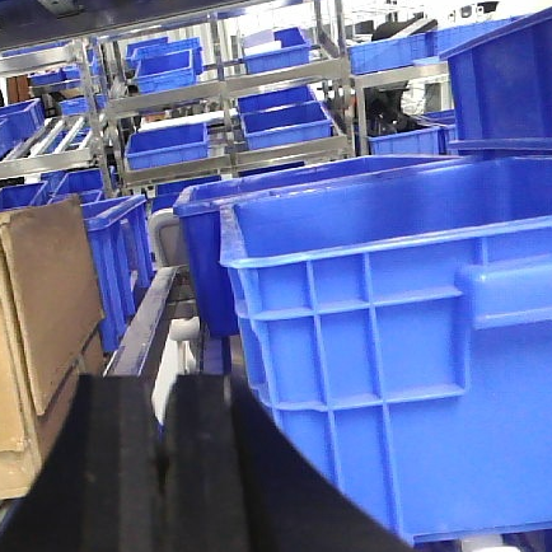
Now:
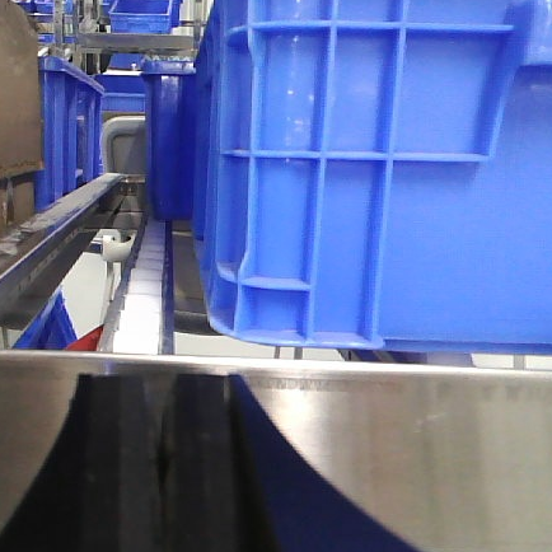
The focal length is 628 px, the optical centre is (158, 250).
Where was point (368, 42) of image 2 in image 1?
[348, 315]
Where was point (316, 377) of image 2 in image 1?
out of view
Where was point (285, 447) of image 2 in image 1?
on the gripper
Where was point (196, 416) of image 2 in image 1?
on the gripper
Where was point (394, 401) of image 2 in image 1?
out of view
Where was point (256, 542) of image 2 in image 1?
on the gripper
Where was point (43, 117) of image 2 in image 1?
[97, 268]
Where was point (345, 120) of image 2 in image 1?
[343, 374]
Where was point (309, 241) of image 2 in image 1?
[334, 468]
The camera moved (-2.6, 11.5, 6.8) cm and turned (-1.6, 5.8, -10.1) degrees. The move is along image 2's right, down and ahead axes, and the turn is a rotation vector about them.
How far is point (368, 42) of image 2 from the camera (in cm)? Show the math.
Match in image 1: (348, 315)
Lens distortion: small
Without the rotation = (348, 315) rotated by (1.6, -5.8, 10.1) degrees = (268, 322)
Disparity in y = 322 - 42 = 280 px
Pixels from centre = 322 - 250 = 72 px
Depth = (focal length * move down - pixels from centre * move ahead) / disparity = (628 * 11.5 - 72 * 6.8) / 280 = (7222 - 489.6) / 280 = 6732.4 / 280 = 24.0 cm
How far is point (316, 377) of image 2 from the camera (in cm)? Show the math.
Match in image 1: out of view, so can't triangulate
Estimated depth ≈ 21.0 cm
